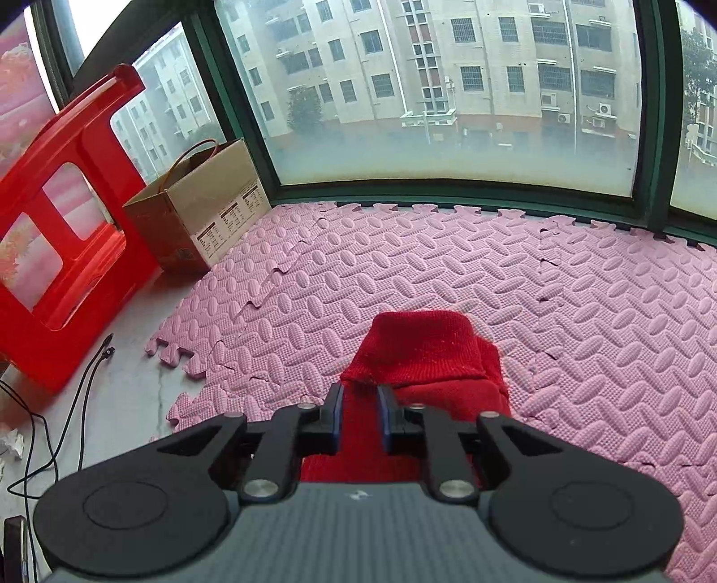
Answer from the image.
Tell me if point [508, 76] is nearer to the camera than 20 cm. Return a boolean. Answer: False
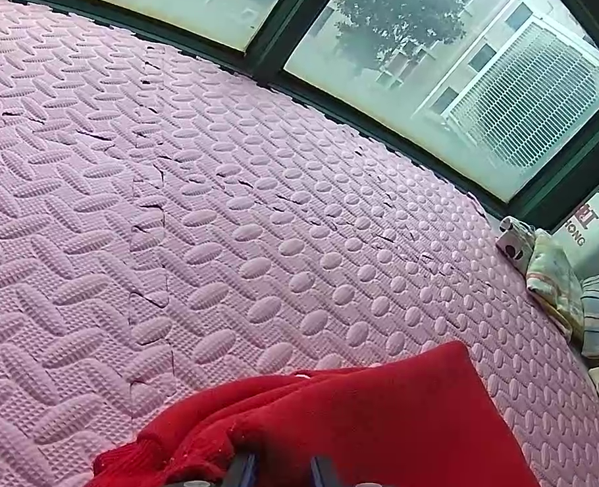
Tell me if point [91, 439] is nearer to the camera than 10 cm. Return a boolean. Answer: False
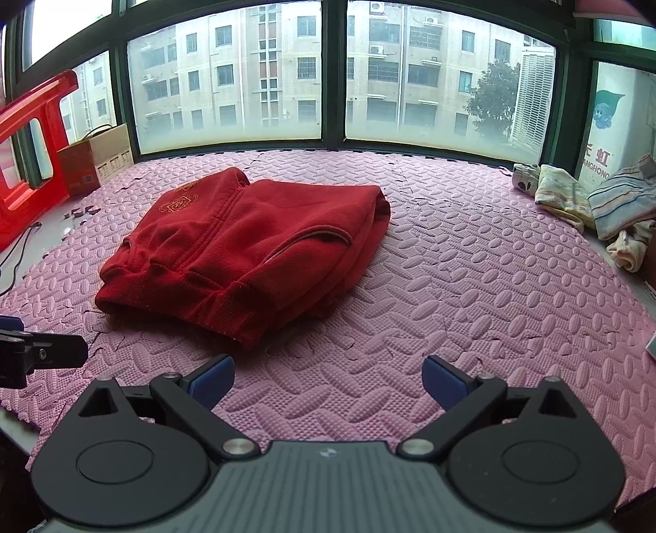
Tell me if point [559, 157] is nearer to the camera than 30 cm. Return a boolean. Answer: False
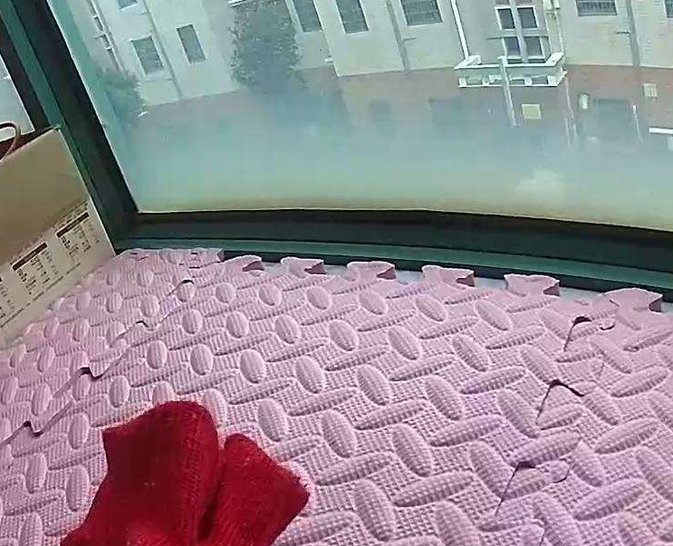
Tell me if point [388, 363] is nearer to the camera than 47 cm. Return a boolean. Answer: True
